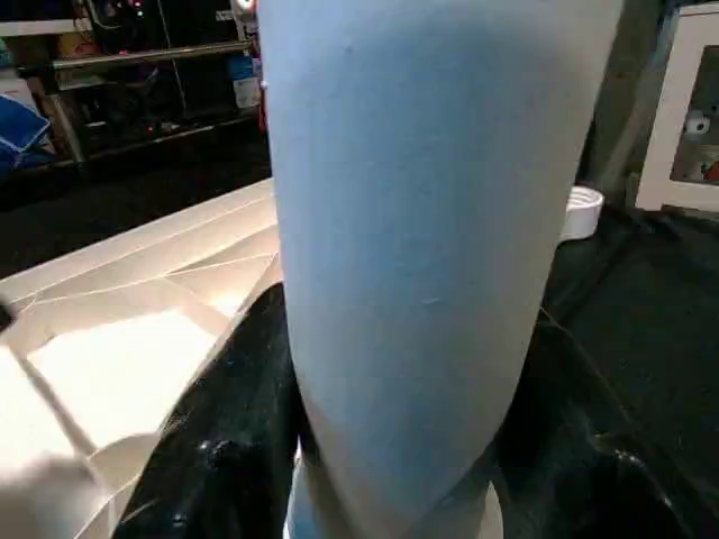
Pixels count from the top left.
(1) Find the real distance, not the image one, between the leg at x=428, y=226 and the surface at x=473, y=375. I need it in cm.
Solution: ~2.4 centimetres.
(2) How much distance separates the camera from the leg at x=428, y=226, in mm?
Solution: ~49 millimetres.
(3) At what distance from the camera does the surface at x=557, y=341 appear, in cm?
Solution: ~7.4 centimetres.
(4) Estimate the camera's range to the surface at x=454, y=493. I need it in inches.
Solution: ~2.8 inches.
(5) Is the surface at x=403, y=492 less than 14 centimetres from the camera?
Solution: Yes.
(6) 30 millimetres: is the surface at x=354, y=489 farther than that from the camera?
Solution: Yes.
